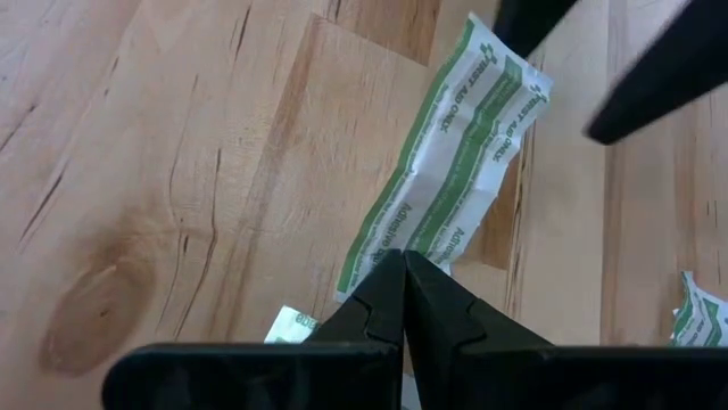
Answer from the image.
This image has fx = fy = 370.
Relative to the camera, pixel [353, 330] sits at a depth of 6.1 cm.
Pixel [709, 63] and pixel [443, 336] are 8.2 cm apart.
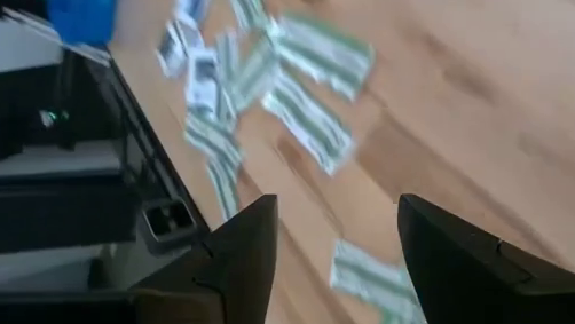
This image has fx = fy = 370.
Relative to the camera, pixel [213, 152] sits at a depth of 36.0 cm.
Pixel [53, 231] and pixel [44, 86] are 270.1 cm apart.
